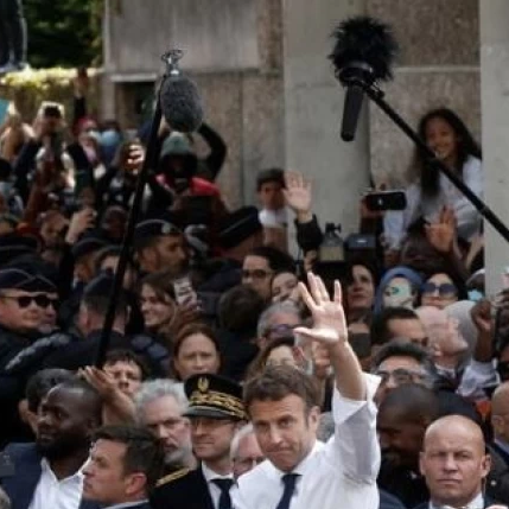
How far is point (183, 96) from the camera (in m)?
10.562
